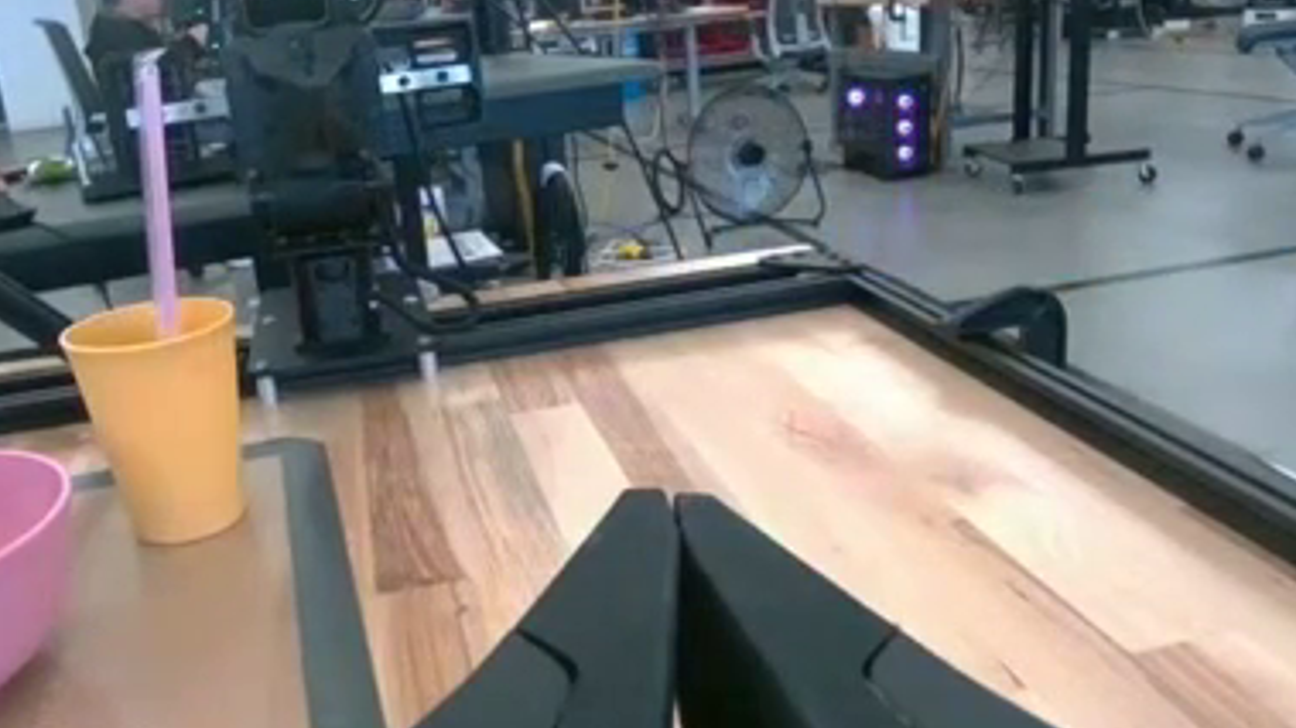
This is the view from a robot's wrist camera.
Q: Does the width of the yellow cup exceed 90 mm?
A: No.
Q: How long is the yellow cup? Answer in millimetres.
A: The real-world length of the yellow cup comes to approximately 120 mm.
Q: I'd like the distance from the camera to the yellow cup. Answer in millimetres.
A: Seen from the camera, the yellow cup lies at a depth of 499 mm.
